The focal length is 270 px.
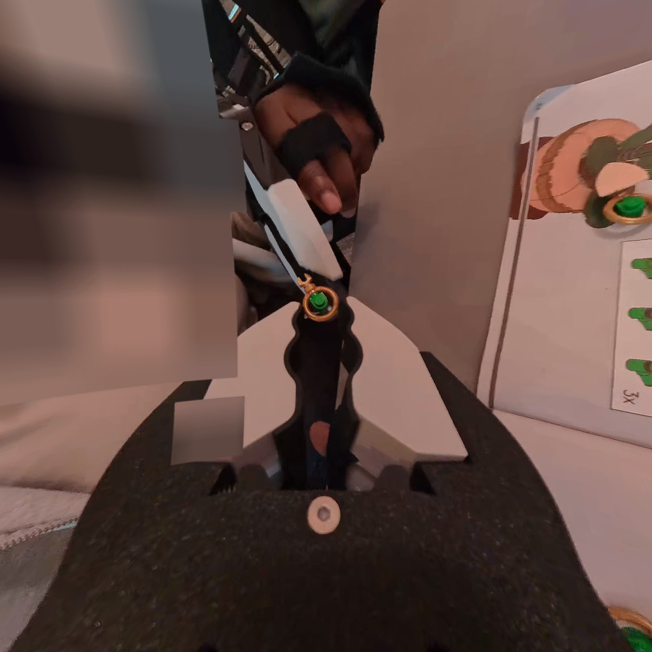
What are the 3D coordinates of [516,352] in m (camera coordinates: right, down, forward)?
(0.097, 0.014, 0.139)

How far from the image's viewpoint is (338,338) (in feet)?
0.734

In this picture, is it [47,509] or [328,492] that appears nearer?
[328,492]

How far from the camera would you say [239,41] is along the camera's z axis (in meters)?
1.975

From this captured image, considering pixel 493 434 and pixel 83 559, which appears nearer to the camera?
pixel 83 559

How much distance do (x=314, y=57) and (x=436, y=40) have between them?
61.3cm

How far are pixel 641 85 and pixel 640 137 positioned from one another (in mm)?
33

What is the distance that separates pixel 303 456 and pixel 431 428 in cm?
15.5

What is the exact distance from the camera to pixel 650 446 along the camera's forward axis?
0.101 metres

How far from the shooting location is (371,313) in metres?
0.115

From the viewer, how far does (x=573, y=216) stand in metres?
0.145

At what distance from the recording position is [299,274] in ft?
0.576

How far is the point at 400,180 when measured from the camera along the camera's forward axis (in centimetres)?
24.4

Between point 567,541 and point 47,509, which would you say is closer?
point 567,541

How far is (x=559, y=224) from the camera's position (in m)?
0.148

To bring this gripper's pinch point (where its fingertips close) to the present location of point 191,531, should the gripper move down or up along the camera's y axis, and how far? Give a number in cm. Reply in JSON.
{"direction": "down", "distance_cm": 4.6}

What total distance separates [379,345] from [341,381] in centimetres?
11.3

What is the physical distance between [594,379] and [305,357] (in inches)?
7.08

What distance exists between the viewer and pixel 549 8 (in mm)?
205

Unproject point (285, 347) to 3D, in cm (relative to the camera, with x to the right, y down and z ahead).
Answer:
(-1.4, 0.8, 9.5)

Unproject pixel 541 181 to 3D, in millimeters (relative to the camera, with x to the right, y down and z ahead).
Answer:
(127, -85, 162)

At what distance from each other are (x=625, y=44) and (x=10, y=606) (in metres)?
0.483

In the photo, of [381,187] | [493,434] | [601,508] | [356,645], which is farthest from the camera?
[381,187]

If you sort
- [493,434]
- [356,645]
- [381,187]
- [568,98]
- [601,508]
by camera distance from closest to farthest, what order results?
1. [356,645]
2. [493,434]
3. [601,508]
4. [568,98]
5. [381,187]

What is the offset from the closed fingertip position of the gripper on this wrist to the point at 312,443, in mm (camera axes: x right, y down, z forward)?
(-8, 96, 57)

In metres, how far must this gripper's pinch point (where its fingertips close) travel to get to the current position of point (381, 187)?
0.172

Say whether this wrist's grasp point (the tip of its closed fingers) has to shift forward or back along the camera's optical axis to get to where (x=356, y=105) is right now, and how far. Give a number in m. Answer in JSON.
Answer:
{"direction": "forward", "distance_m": 0.033}
